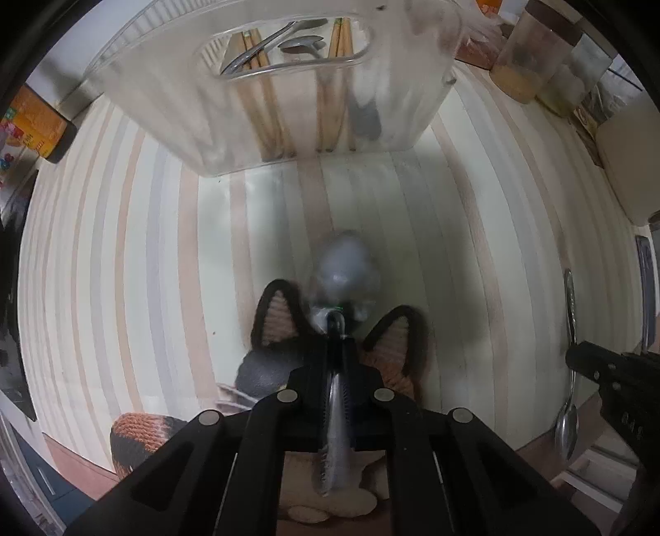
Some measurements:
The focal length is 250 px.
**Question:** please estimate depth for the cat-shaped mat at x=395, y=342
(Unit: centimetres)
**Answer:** About 13.5 centimetres

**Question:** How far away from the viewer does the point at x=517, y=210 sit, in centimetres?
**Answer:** About 14.4 centimetres

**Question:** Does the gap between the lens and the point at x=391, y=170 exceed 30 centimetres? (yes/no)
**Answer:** No

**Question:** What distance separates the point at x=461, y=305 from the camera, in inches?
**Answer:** About 5.4 inches

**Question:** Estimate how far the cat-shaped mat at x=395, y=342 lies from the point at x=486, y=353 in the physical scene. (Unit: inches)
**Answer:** About 2.5 inches

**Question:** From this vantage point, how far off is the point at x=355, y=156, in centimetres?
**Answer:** About 15.0 centimetres

